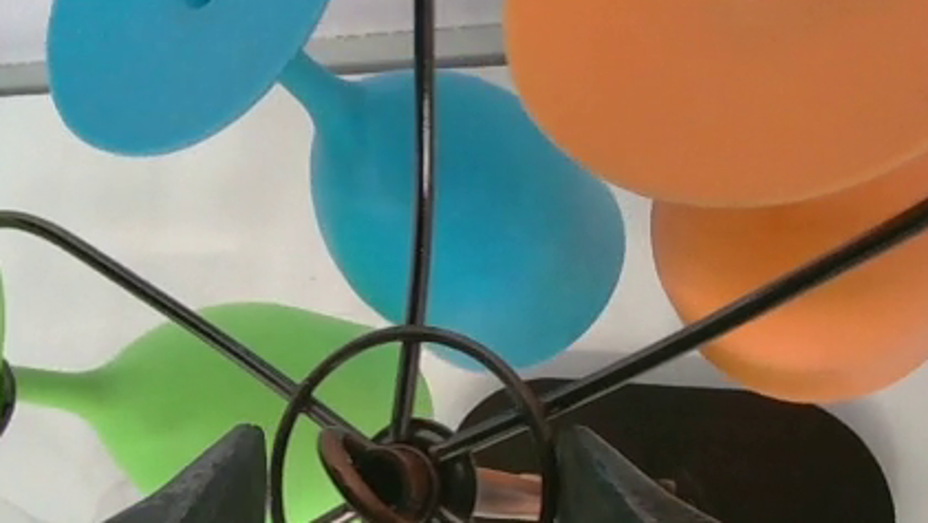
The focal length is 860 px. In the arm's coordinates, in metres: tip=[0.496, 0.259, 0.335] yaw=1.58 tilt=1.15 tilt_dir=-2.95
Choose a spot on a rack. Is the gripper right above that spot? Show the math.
Rack: at (770, 488)
Spot straight below the gripper: (410, 439)
Error right in the picture ≈ 0.061 m
Error up in the picture ≈ 0.004 m
Picture right, in the arm's axes = (cos(yaw), sin(yaw)) = (cos(1.58), sin(1.58)) = (-0.009, 1.000)
Picture up, in the arm's axes = (-sin(yaw), cos(yaw)) = (-1.000, -0.009)
Move = error right × picture right + error up × picture up = 0.061 × (-0.009, 1.000) + 0.004 × (-1.000, -0.009) = (-0.005, 0.061) m
Target = tip + move = (0.496, 0.259) + (-0.005, 0.061) = (0.491, 0.320) m
Distance to move = √((-0.005)² + 0.061²) = 0.061 m
Lined up (within 0.02 m)? 0.061 ≥ 0.02, so no
